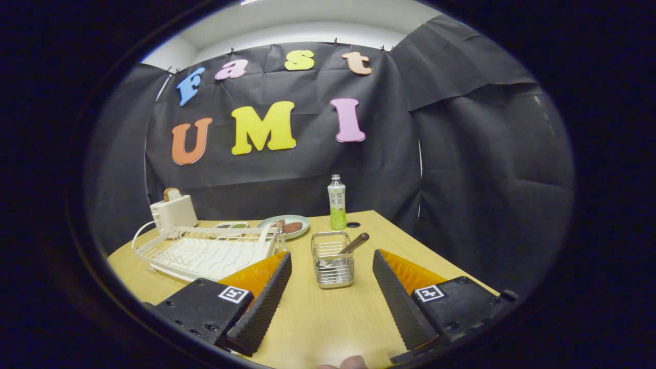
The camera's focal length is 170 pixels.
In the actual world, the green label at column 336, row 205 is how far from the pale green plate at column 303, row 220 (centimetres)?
The distance is about 16.3 cm.
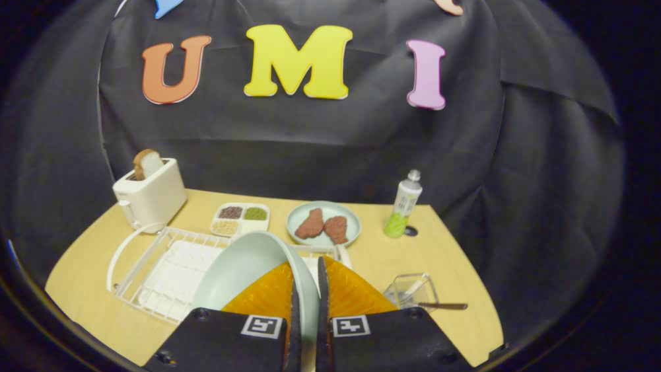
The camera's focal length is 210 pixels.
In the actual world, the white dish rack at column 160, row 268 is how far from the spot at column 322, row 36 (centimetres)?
The distance is about 88.5 cm.
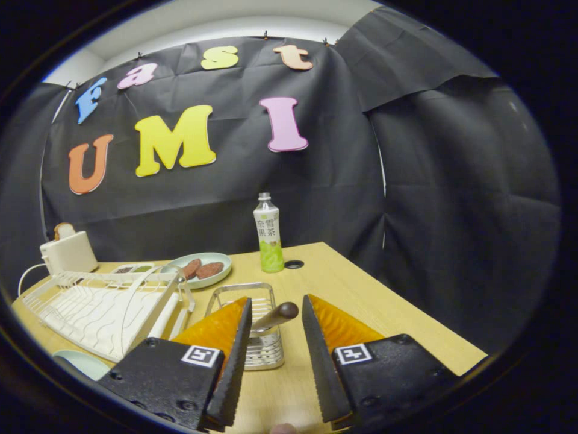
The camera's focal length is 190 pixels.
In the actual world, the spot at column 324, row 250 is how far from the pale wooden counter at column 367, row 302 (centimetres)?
The distance is about 29.1 cm.
